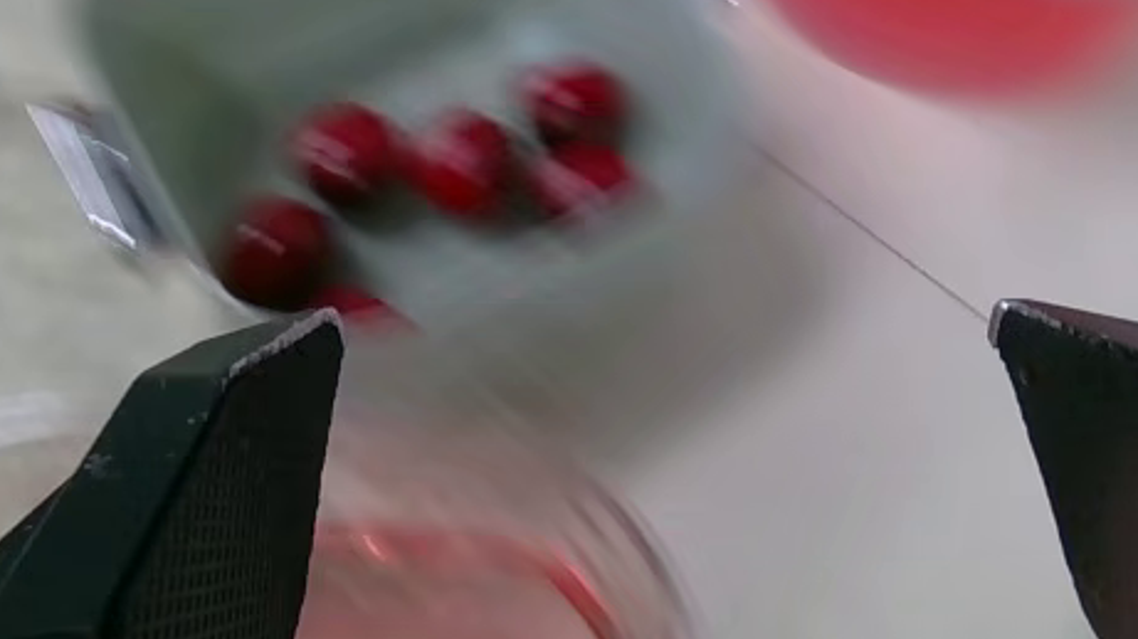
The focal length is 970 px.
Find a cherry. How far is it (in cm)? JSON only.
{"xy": [280, 240], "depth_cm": 25.9}
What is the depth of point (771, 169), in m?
0.305
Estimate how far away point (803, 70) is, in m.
0.330
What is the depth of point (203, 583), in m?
0.065
